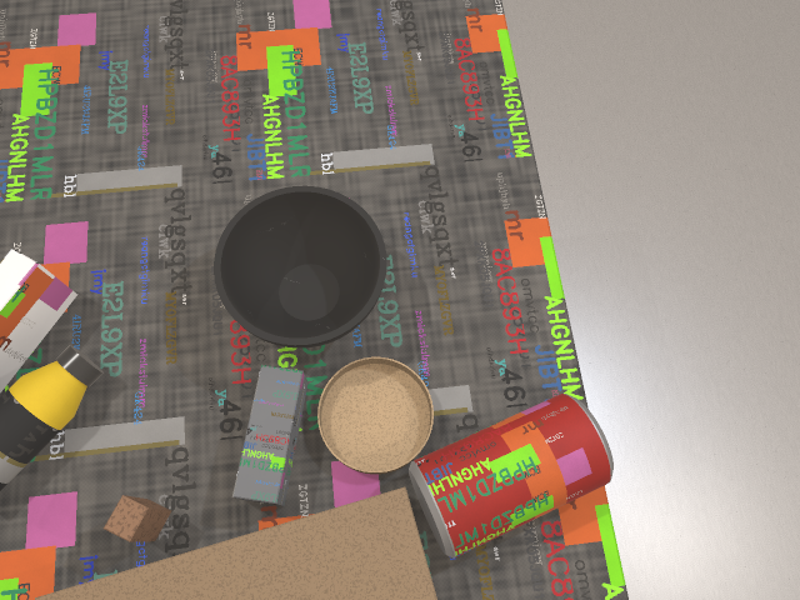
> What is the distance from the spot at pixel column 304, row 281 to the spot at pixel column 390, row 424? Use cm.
13
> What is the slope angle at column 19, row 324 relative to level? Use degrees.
90
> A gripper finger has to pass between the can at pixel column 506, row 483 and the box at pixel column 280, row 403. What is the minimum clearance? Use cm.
8
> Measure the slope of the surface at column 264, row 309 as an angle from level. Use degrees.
52
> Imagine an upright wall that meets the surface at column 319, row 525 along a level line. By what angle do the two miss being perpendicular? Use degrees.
0
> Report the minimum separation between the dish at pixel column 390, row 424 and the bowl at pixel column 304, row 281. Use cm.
2
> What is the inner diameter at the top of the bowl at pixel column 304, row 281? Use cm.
11
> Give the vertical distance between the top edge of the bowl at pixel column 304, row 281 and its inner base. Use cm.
6
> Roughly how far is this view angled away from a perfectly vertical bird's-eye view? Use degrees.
20
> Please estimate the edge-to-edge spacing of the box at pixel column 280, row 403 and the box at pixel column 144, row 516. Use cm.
5
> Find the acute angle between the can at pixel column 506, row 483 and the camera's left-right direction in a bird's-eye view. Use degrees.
24
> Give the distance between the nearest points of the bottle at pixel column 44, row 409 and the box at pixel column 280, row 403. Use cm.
11
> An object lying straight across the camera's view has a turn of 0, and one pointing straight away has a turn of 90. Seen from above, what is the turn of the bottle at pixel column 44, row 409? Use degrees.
51
